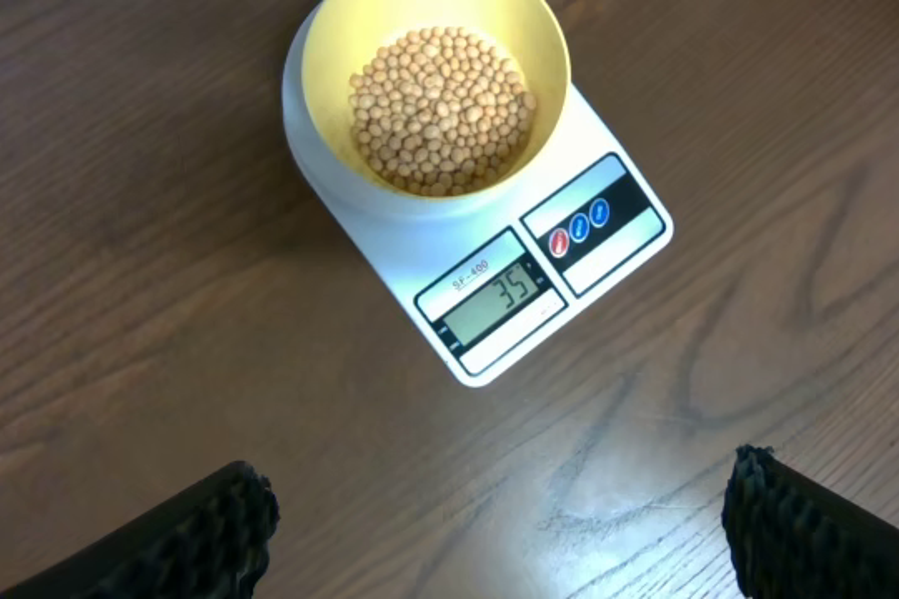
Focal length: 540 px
Considering the pale-yellow bowl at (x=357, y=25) and the white scale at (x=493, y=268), the one nearest the gripper tips turns out to be the white scale.
